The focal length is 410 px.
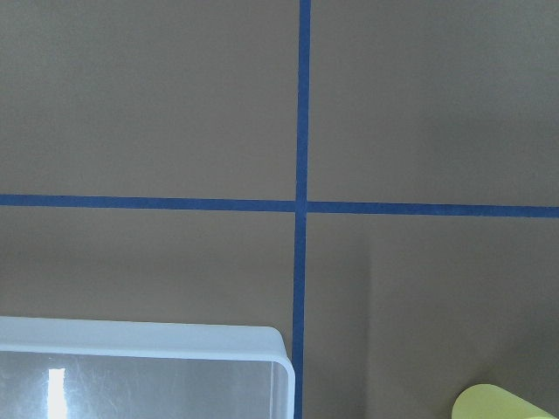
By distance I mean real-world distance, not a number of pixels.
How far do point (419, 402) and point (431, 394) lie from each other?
0.01 m

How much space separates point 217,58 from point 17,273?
26.0cm

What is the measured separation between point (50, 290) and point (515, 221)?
413mm

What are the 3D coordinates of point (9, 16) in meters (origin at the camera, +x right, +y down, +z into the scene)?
(-0.245, -0.177, 0.364)

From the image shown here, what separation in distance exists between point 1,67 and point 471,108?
42.1 centimetres

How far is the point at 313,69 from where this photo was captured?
36.0cm

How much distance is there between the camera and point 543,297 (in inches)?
13.88

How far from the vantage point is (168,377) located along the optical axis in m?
0.35

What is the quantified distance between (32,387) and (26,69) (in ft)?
0.93

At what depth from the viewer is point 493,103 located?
0.36 metres

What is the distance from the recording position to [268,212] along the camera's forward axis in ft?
1.17

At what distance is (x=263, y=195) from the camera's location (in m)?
0.36

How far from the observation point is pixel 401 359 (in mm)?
353

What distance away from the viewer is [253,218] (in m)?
0.36

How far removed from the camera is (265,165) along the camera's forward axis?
1.176ft

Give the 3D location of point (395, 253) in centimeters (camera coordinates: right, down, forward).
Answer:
(10.1, 3.6, 35.5)

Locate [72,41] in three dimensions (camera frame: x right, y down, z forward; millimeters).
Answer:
(-186, -153, 363)

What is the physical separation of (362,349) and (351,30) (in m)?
0.28
